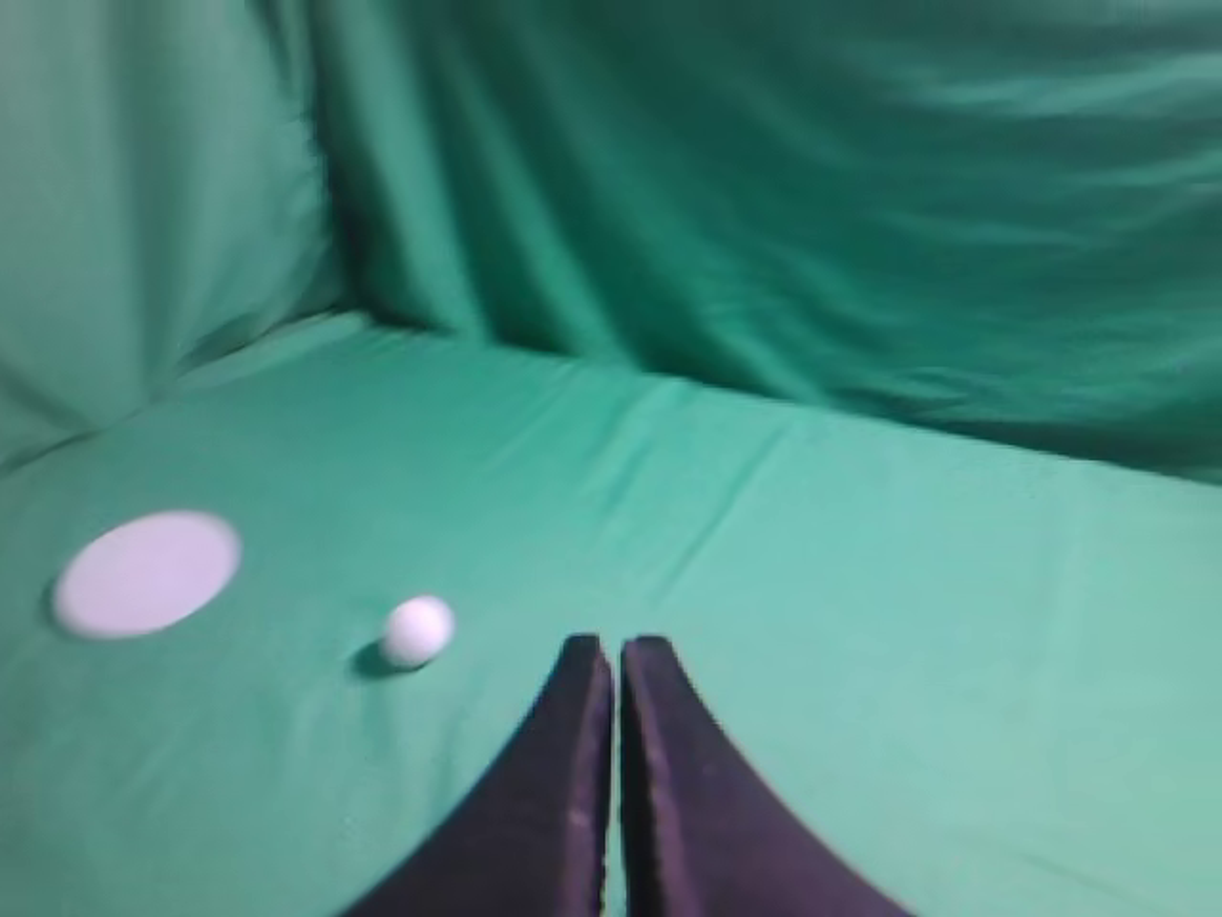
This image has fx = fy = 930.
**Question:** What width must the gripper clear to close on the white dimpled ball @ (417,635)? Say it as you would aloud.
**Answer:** Five centimetres

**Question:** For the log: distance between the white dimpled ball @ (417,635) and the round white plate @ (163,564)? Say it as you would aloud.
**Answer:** Twenty-five centimetres

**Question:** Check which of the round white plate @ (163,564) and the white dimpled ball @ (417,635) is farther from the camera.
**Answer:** The round white plate

